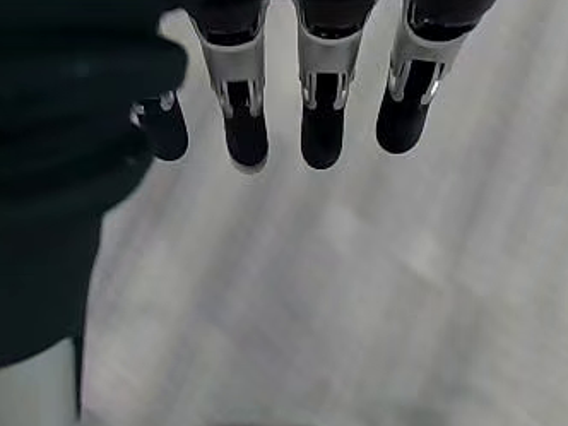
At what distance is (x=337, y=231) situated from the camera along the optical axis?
0.609 metres

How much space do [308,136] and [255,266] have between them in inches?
16.11

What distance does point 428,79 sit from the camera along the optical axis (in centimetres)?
15.6

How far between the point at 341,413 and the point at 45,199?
0.547 metres

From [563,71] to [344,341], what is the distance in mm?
403

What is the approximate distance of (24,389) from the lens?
6.0cm

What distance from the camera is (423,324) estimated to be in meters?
0.577

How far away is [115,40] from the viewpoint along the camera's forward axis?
0.054m

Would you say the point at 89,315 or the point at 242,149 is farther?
the point at 89,315

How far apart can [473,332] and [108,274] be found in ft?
1.325

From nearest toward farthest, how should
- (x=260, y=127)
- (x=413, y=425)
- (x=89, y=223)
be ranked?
1. (x=89, y=223)
2. (x=260, y=127)
3. (x=413, y=425)

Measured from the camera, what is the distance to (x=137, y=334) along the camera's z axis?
1.886ft

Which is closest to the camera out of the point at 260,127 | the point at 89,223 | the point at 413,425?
the point at 89,223

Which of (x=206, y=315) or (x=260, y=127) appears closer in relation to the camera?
(x=260, y=127)

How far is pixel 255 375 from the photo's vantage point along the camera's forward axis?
56.1 centimetres

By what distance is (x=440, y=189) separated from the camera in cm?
62.2

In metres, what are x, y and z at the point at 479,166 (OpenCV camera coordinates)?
(0.221, -0.051, 0.628)

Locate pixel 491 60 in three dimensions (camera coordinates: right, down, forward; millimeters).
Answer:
(241, -173, 665)

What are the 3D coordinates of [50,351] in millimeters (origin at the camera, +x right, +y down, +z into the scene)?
(-27, 16, 60)

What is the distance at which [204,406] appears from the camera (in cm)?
55.0

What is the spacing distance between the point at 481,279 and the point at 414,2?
0.532m

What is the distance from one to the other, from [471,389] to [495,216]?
7.61 inches

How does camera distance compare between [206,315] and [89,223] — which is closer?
[89,223]
